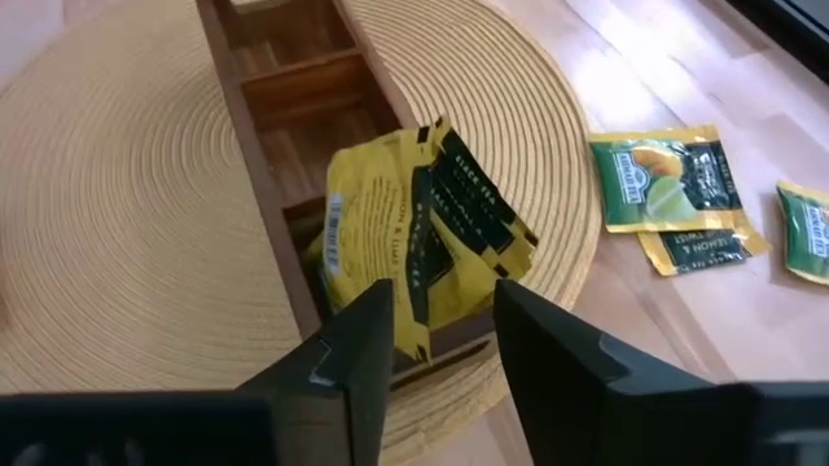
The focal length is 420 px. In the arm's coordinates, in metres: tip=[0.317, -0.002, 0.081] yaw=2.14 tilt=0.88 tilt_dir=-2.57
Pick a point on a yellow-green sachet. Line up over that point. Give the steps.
Yellow-green sachet: at (412, 233)
Spot straight below the gripper: (445, 337)
Gap right in the picture ≈ -0.010 m
Gap up in the picture ≈ 0.021 m
Picture right, in the arm's axes = (cos(yaw), sin(yaw)) = (cos(2.14), sin(2.14)) = (-0.539, 0.842)
Picture up, in the arm's axes = (-sin(yaw), cos(yaw)) = (-0.842, -0.539)
Move = gap right · picture right + gap up · picture up = -0.010 · (-0.539, 0.842) + 0.021 · (-0.842, -0.539) = (-0.012, -0.020) m
New position = tip + move = (0.317, -0.002) + (-0.012, -0.020) = (0.305, -0.022) m
Distance to move = √((-0.012)² + (-0.020)²) = 0.023 m
Lined up before moving (within 0.02 m)? 0.023 ≥ 0.02, so no
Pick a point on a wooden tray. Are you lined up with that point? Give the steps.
Wooden tray: at (279, 78)
Spot straight below the gripper: (445, 337)
Gap right in the picture ≈ -0.079 m
Gap up in the picture ≈ 0.135 m
Picture right, in the arm's axes = (cos(yaw), sin(yaw)) = (cos(2.14), sin(2.14)) = (-0.539, 0.842)
Picture up, in the arm's axes = (-sin(yaw), cos(yaw)) = (-0.842, -0.539)
Move = gap right · picture right + gap up · picture up = -0.079 · (-0.539, 0.842) + 0.135 · (-0.842, -0.539) = (-0.071, -0.139) m
New position = tip + move = (0.317, -0.002) + (-0.071, -0.139) = (0.246, -0.141) m
Distance to move = √((-0.071)² + (-0.139)²) = 0.156 m
Lined up (within 0.02 m)? 0.156 ≥ 0.02, so no
